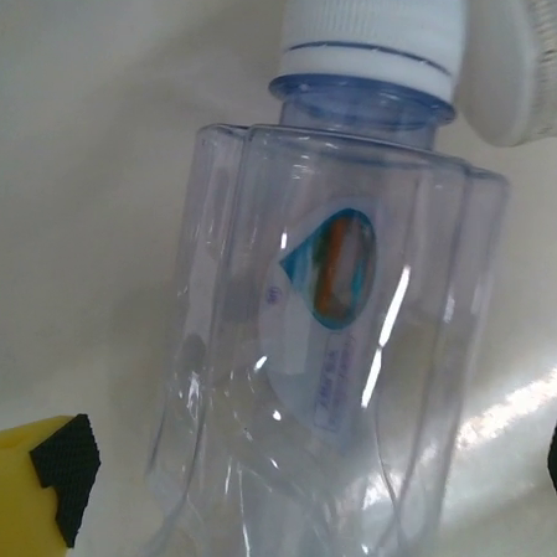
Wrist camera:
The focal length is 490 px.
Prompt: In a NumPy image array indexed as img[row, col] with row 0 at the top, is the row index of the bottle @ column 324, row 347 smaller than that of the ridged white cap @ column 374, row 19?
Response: No.

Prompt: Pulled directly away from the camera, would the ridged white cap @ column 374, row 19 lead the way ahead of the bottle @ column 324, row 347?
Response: No.

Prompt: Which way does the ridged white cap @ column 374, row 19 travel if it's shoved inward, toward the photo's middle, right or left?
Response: Left.

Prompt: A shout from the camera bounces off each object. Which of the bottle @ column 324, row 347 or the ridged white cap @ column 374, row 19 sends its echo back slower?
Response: The bottle.

